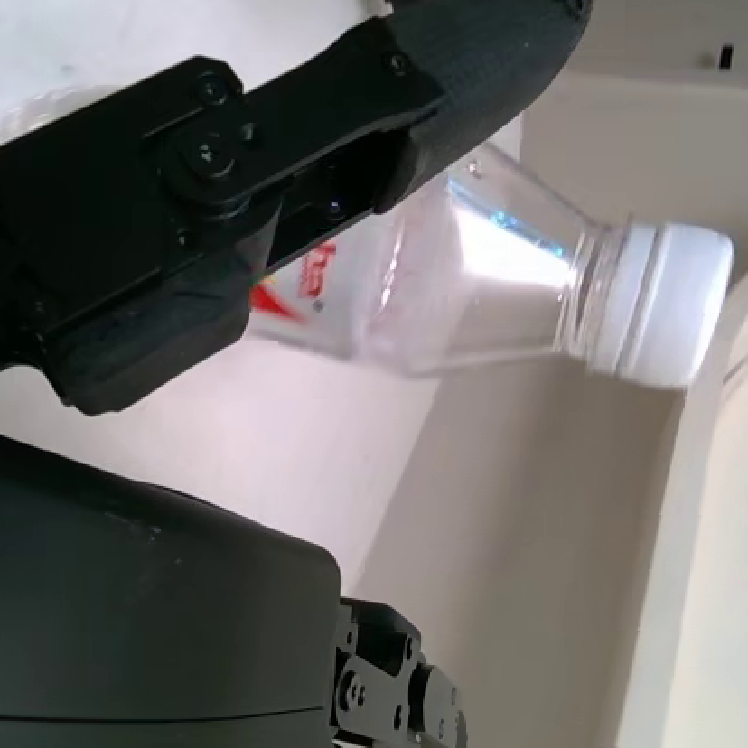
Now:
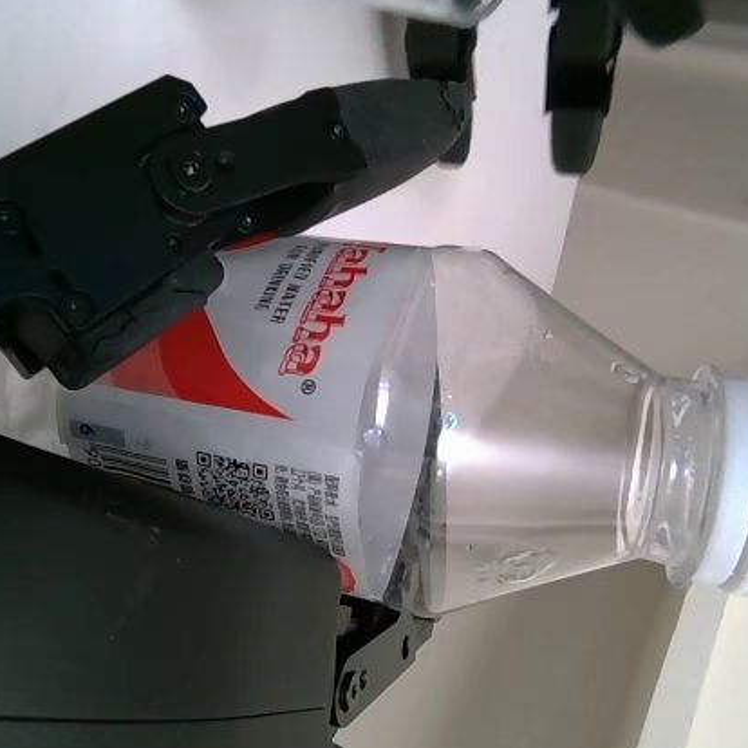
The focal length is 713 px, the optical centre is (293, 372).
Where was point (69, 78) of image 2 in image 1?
[135, 2]
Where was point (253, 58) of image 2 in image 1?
out of view
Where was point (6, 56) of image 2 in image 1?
out of view
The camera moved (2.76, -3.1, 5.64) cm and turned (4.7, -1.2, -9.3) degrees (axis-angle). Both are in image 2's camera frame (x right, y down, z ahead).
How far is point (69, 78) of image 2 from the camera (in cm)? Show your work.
Match in image 1: (135, 2)
Lens distortion: small
Without the rotation = (135, 2) rotated by (-4.7, 1.2, 9.3) degrees = (211, 56)
Parallax in x = 211 − 69 = 142 px
Pixels from centre = 211 − 293 = -82 px
Depth = (focal length × move right − pixels from centre × move ahead) / parallax = (713 × 2.76 − (-82) × 5.64) / 142 = (1967.88 − (-462.48)) / 142 = 2430.36 / 142 = 17.1 cm
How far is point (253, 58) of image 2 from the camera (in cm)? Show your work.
Match in image 1: out of view, so can't triangulate
Estimated depth ≈ 22.6 cm
